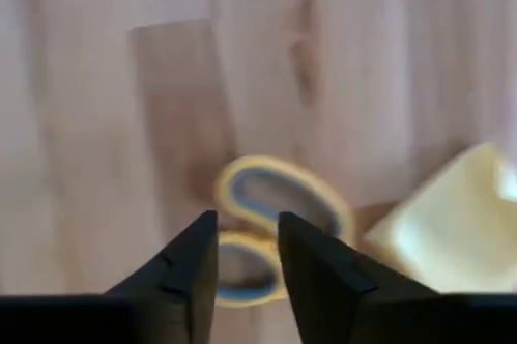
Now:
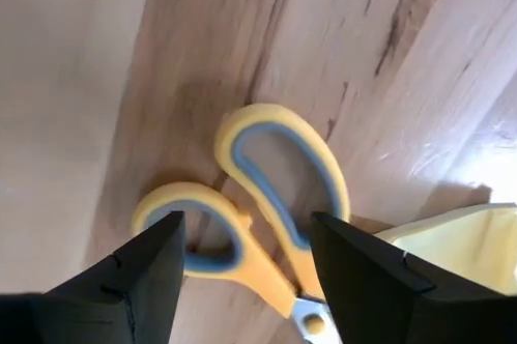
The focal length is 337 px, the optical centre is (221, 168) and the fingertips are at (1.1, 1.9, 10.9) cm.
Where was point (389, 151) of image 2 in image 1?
[352, 149]
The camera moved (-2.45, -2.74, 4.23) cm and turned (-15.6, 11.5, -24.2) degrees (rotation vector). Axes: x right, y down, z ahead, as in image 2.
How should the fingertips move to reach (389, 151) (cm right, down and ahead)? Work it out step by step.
Same point in image 1: (352, 149)
Lens distortion: small
Without the rotation = (352, 149) rotated by (15.6, -11.5, 24.2) degrees = (299, 101)
Shift in x = 299 - 389 = -90 px
Pixels from centre = 299 - 221 = 78 px
Depth = (focal length × move right - pixels from centre × move ahead) / shift = (337 × (-2.45) - 78 × 4.23) / (-90) = (-825.65 - 329.94) / (-90) = -1155.59 / (-90) = 12.8 cm
Right of the camera = (x - centre x) × depth / focal length = (389 - 221) × 12.8 / 337 = 6.4 cm
Down from the camera = (y - centre y) × depth / focal length = (151 - 168) × 12.8 / 337 = -0.6 cm
From the fingertips = (right, down, depth) - fingertips = (6.4, -0.6, 12.8) - (1.1, 1.9, 10.9) = (5.3, -2.5, 1.9) cm
Would the fingertips close on that exact spot? no
